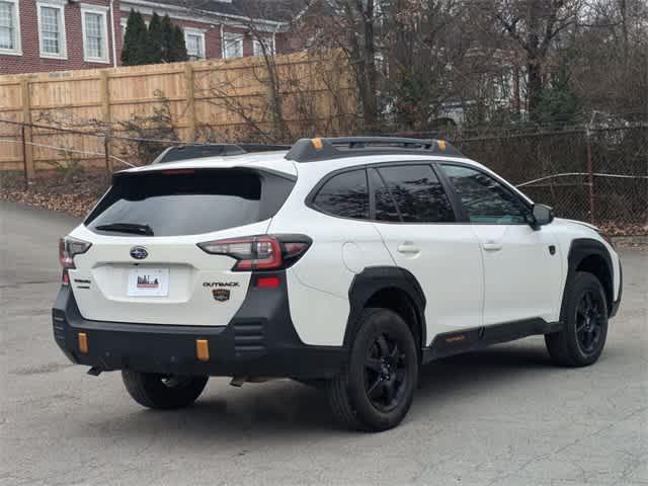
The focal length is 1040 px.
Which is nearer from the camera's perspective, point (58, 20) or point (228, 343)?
point (228, 343)

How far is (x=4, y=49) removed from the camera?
3872cm

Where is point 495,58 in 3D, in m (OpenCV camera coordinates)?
(3.31, -3.56, 19.98)

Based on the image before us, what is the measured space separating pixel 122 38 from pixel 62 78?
745 inches

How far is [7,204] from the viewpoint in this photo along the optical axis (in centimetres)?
2227

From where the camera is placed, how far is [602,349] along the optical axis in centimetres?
896

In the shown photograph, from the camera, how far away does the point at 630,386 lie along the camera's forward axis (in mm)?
7578

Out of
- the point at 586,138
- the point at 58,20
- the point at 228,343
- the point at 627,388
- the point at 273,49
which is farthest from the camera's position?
the point at 58,20

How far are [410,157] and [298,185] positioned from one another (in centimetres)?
130

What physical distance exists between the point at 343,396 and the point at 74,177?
1923 centimetres

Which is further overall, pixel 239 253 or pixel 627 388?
pixel 627 388

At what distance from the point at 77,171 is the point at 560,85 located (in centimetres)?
1147

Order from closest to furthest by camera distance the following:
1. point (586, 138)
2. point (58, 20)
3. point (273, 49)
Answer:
point (586, 138) < point (273, 49) < point (58, 20)

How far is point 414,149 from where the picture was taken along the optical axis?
7496mm

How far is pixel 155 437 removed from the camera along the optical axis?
21.4 ft

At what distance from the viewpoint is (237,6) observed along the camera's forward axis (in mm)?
29594

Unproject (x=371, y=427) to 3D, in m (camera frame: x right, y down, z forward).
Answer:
(0.29, 1.12, 6.30)

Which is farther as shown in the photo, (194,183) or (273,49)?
(273,49)

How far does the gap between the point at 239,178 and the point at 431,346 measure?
5.76 ft

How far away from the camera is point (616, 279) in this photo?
8898mm

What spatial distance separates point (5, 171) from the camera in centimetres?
2569

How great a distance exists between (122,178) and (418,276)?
2014 millimetres

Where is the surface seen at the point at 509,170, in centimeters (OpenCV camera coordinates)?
(327, -128, 1828)
